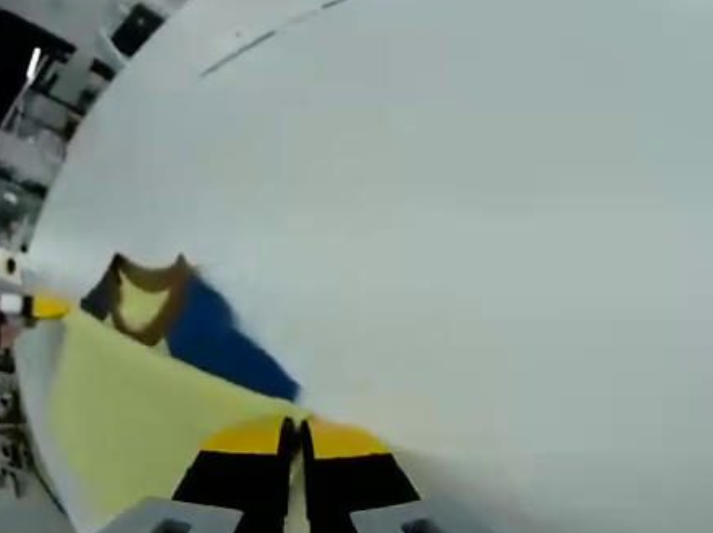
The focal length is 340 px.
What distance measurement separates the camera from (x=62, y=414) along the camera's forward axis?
9.58 inches

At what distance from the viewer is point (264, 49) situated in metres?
0.26

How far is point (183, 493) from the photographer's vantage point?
59mm

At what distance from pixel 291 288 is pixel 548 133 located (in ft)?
0.43

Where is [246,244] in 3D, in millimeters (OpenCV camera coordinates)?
(-60, -12, 181)

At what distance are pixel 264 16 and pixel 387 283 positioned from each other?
1.120 feet

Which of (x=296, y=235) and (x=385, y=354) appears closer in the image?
(x=385, y=354)

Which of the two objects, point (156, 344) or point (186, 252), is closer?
point (156, 344)

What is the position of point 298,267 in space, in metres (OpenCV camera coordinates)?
(-0.027, 0.000, 0.156)

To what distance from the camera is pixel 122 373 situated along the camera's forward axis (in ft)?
0.65

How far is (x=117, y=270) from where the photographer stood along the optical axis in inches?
10.03

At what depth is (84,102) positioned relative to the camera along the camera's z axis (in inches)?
151.74

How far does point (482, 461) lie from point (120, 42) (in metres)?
2.98

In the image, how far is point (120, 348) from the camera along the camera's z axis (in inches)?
8.06

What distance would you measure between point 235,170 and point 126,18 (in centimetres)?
273.0

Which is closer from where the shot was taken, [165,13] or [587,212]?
[587,212]

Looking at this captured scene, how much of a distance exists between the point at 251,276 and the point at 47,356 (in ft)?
1.68

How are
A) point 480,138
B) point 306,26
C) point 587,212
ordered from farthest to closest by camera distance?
point 306,26, point 480,138, point 587,212

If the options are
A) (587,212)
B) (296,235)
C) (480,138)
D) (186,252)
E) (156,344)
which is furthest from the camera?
(186,252)

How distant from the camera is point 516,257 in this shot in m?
0.11

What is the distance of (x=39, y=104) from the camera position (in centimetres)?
331.8

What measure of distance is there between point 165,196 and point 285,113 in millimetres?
139

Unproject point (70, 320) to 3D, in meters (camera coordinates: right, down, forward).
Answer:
(-0.317, 0.063, 0.285)
